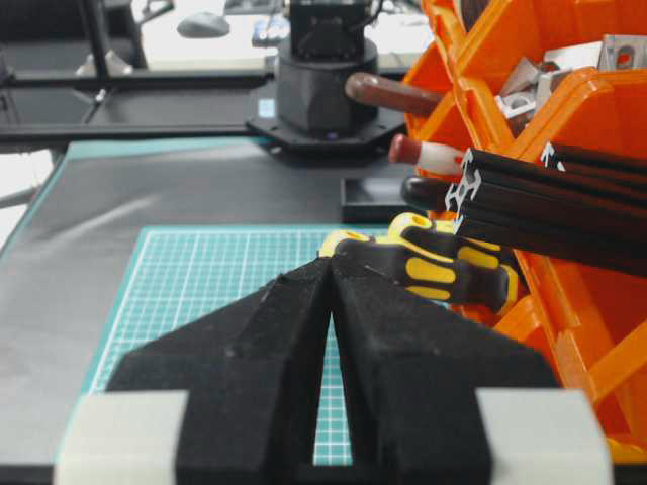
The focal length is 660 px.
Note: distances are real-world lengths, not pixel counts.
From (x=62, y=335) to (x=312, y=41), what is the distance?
32.8 cm

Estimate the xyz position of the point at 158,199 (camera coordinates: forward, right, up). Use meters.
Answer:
(0.591, -0.145, 0.047)

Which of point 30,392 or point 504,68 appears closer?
point 504,68

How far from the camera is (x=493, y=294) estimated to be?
0.315m

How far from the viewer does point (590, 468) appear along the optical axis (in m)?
0.065

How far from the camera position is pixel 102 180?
24.35 inches

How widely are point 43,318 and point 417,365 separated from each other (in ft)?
1.477

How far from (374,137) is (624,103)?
43.4 cm

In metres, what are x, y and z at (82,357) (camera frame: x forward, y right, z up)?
(0.450, -0.162, -0.072)

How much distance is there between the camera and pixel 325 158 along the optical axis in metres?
0.635

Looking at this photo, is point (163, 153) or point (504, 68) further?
point (163, 153)

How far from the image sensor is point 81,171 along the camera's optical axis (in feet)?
2.073

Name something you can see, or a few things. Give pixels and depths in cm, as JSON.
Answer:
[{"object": "yellow-and-black screwdrivers", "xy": [445, 267], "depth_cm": 31.0}]

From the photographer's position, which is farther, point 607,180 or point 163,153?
point 163,153

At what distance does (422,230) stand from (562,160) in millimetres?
123

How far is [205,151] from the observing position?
0.652 metres

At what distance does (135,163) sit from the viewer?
640mm

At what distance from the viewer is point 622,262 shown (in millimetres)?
192
